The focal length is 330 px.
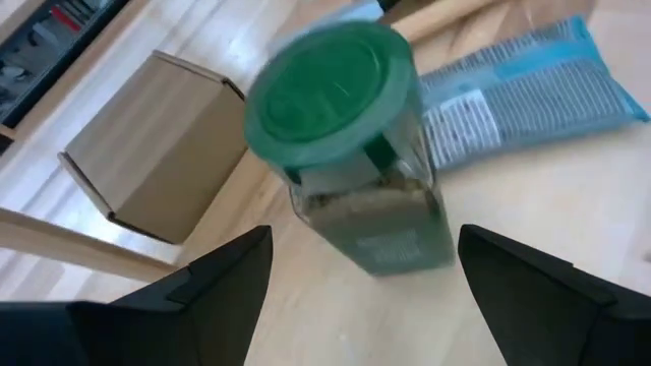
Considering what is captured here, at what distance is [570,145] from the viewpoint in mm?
154

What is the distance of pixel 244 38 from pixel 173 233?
0.669 feet

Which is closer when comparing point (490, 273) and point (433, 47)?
point (490, 273)

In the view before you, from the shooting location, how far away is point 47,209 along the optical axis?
1.010 ft

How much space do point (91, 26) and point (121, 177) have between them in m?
0.40

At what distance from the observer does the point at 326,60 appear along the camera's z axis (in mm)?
81

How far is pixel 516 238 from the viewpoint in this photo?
146mm

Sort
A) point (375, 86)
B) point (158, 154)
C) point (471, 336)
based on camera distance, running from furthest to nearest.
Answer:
1. point (158, 154)
2. point (471, 336)
3. point (375, 86)

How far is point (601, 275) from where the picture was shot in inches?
5.06

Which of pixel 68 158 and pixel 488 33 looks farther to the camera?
pixel 68 158

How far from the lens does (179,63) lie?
0.752 ft

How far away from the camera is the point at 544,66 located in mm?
155

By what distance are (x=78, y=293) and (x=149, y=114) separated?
0.468 feet

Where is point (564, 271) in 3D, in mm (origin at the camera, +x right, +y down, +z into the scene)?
(51, 18, 70)

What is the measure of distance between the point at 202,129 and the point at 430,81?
0.436 feet

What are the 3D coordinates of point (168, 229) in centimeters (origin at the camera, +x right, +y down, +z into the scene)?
(-9.9, 2.6, 20.2)

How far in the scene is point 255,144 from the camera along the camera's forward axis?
7.8cm

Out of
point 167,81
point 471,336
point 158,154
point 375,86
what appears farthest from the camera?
point 167,81

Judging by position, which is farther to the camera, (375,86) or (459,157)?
(459,157)

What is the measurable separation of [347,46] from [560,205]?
12.6 cm

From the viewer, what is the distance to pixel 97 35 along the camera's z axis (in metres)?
0.46

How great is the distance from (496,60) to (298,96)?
0.14 meters

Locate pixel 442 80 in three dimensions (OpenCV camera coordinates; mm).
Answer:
(61, -56, 174)
